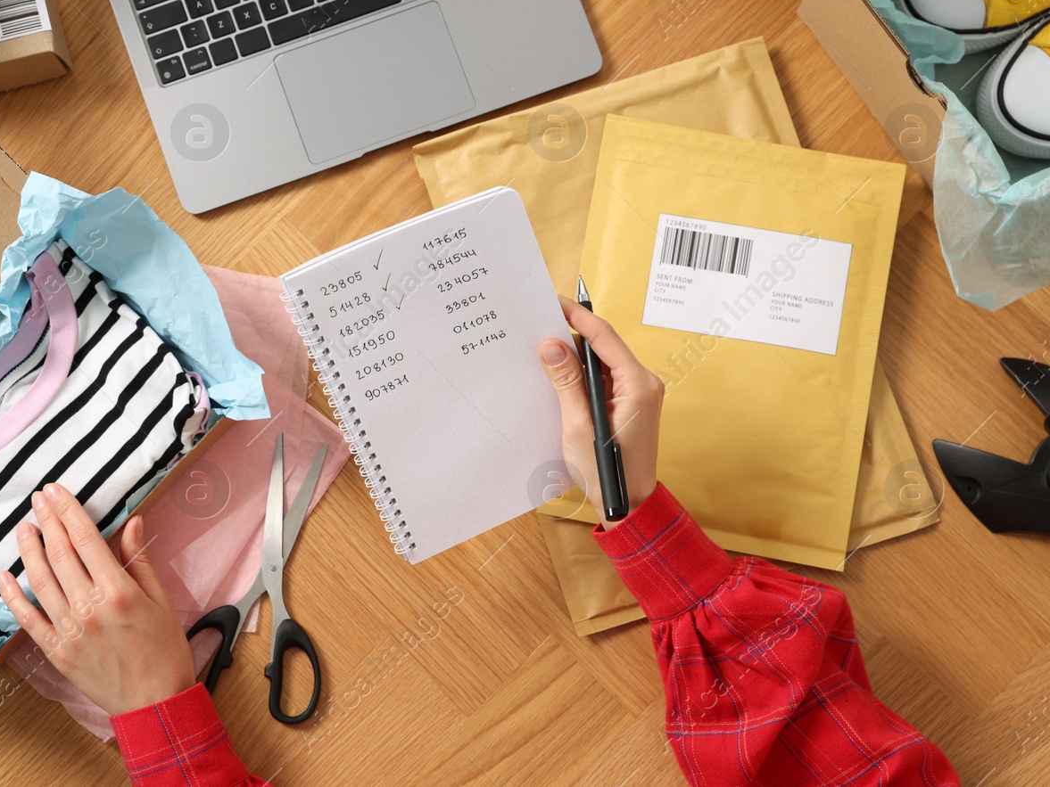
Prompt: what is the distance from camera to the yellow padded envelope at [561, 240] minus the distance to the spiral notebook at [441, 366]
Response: 11.3 cm.

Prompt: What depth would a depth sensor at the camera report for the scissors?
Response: 74.0 cm.

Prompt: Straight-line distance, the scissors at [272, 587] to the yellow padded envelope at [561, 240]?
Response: 32.5 cm.

